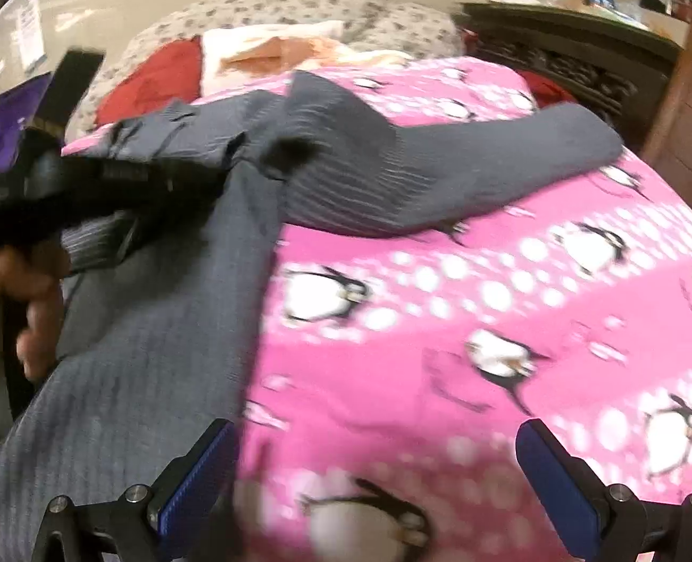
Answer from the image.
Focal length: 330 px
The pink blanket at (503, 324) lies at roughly 0.17m from the camera.
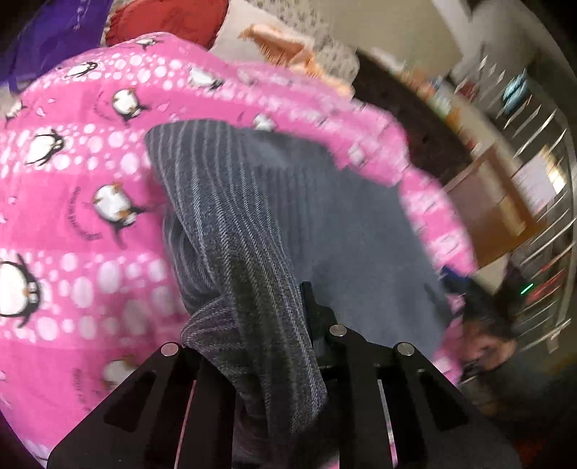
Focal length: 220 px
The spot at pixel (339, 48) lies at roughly 0.81m from the camera.
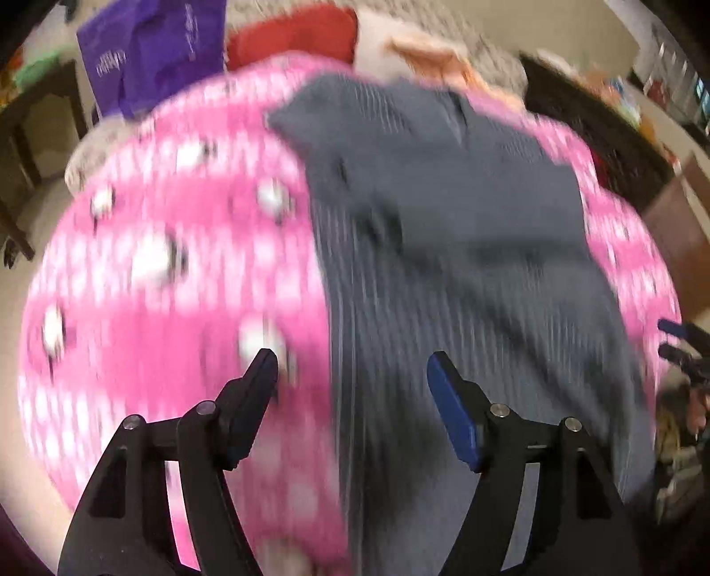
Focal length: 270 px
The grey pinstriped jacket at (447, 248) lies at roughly 0.21m from the camera.
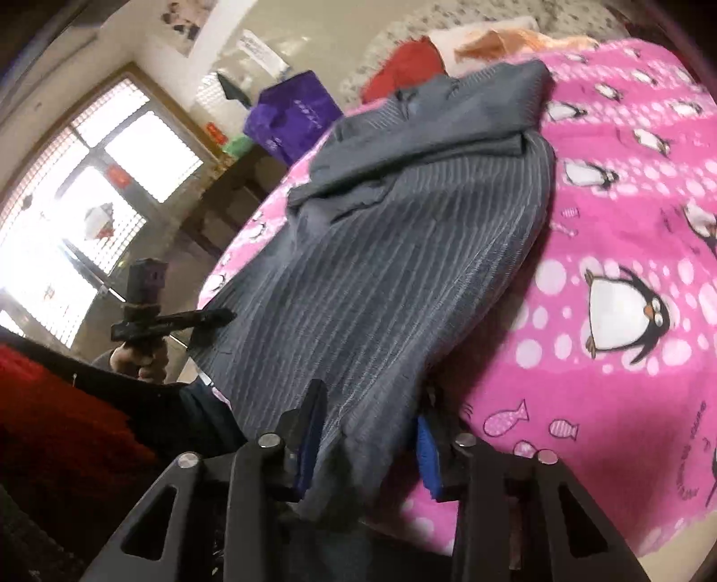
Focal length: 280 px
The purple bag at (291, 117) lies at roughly 0.74m from the camera.
